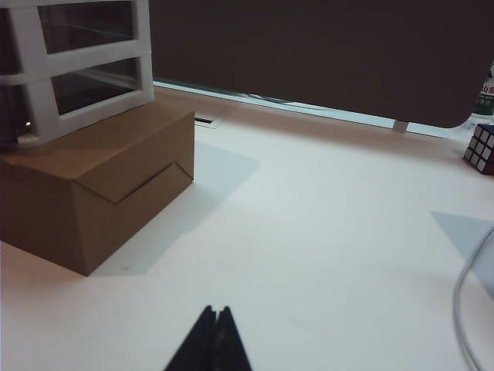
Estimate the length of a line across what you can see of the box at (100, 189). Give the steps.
Actual size: about 10.6 cm
Edges: (81, 129), (119, 247)
Size in pixels = sqrt((119 - 81)^2 + (247 - 129)^2) = 124 px
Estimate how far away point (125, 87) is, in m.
0.35
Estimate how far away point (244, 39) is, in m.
0.62
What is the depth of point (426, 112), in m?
0.60
